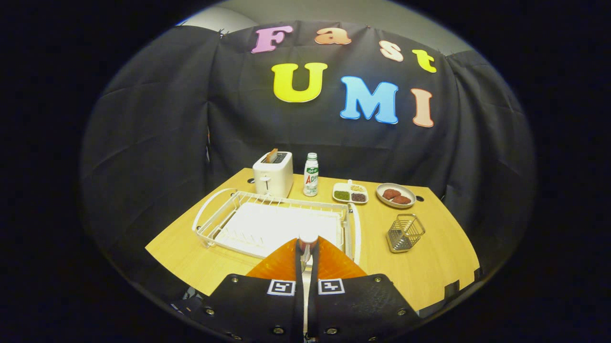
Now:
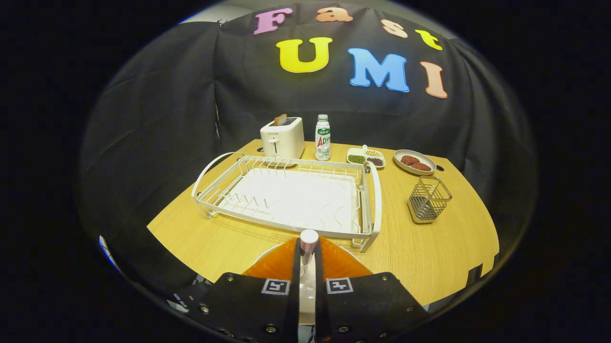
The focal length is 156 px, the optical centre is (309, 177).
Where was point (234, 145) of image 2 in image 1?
[224, 171]
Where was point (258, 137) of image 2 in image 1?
[249, 168]
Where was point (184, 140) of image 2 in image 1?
[176, 162]
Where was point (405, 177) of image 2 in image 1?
[386, 211]
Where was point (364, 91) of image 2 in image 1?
[353, 124]
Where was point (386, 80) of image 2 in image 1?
[375, 112]
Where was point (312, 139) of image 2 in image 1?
[301, 173]
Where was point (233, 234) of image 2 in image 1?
[233, 266]
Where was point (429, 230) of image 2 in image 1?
[405, 257]
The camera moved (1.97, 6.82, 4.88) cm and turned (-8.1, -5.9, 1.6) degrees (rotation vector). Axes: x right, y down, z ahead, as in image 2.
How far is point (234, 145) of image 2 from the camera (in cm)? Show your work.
In image 1: (224, 171)
Lens distortion: too large to triangulate
Depth by eye ≈ 94.8 cm
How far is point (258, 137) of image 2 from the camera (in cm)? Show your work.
In image 1: (249, 168)
Lens distortion: too large to triangulate
Depth by eye ≈ 89.8 cm
